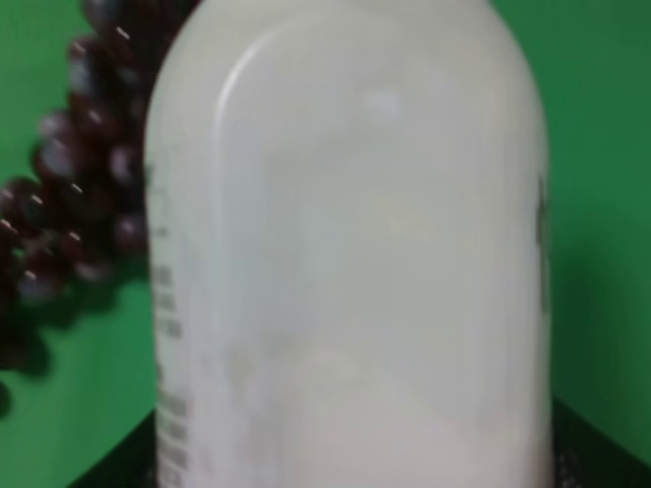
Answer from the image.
Question: Can you tell if the spot at (43, 155) is more than 20 inches away from the camera? Answer yes or no.
Answer: no

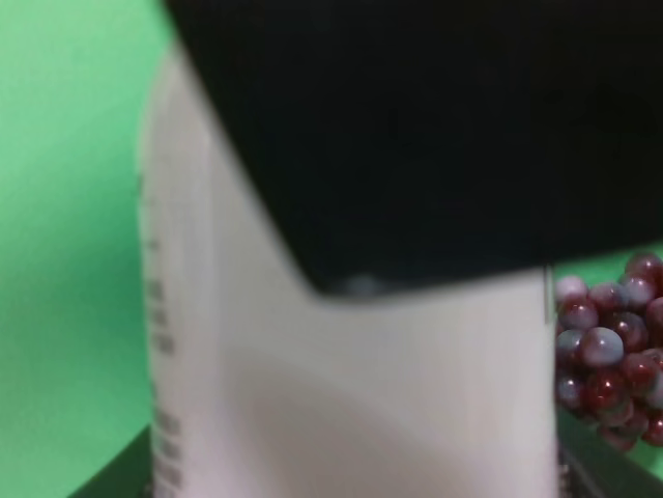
Question: Can you tell if the spot at (127, 478) is more than 2.7 inches away from the camera? Answer yes or no.
Answer: yes

